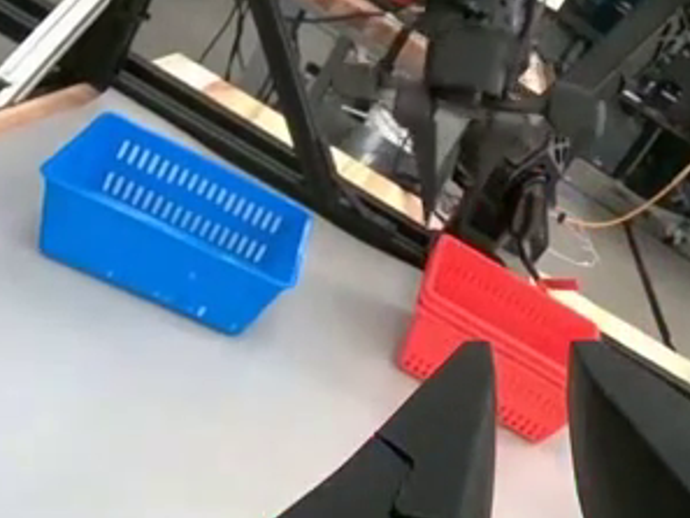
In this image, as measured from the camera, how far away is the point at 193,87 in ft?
2.508

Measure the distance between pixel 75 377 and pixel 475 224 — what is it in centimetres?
38.6

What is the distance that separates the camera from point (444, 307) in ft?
1.675

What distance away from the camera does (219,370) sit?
0.454 m

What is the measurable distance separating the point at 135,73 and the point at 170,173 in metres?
0.211

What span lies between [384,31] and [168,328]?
3.919 feet

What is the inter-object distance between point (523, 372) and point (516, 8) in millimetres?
246

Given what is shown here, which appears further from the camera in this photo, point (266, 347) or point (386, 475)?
point (266, 347)

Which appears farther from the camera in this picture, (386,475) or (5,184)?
(5,184)

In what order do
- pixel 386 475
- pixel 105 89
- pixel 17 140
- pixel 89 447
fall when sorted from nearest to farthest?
pixel 386 475, pixel 89 447, pixel 17 140, pixel 105 89

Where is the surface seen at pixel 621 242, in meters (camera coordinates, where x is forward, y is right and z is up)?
(3.855, 1.476, 0.088)

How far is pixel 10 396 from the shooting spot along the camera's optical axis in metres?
0.375

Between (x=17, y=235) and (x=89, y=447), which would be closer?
(x=89, y=447)

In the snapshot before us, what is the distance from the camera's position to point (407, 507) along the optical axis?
62 mm

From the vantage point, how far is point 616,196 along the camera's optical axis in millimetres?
3939

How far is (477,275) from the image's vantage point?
1.968ft

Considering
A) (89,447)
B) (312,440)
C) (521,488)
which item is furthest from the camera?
(521,488)

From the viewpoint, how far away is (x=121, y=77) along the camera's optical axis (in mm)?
686

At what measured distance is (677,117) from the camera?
11.937ft

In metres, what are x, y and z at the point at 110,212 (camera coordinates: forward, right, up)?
(0.441, -0.125, 0.026)

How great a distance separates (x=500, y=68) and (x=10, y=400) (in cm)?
33.1

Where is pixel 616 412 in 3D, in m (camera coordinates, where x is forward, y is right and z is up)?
(0.079, 0.030, -0.017)

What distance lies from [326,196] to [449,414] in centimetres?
60.6
